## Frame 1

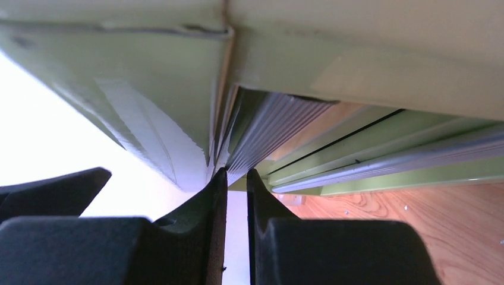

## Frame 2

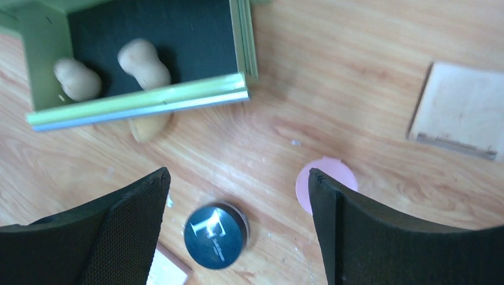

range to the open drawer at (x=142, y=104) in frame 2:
0.224 meters
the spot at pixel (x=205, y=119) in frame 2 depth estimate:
0.281 meters
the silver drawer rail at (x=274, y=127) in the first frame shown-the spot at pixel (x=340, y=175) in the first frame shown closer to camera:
the silver drawer rail at (x=274, y=127) in the first frame shown
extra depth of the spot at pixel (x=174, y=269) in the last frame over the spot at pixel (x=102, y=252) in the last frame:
0.200 meters
